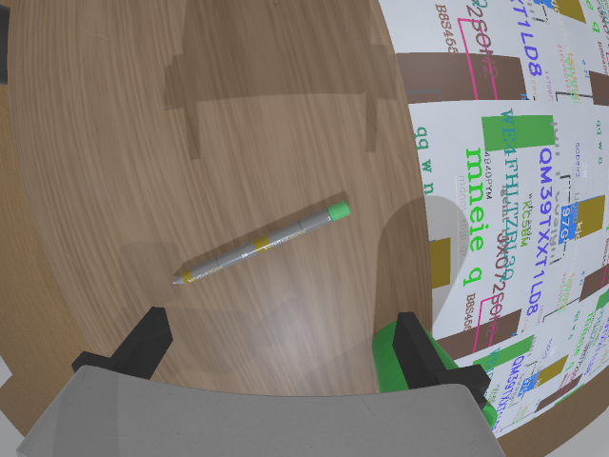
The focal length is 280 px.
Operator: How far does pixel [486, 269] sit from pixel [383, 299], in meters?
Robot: 0.09 metres
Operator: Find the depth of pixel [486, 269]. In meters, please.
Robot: 0.19 metres
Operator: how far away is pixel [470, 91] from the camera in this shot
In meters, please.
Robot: 0.15 metres
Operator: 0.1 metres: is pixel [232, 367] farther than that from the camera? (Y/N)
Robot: Y
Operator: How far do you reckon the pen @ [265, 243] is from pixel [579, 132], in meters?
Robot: 0.29 metres
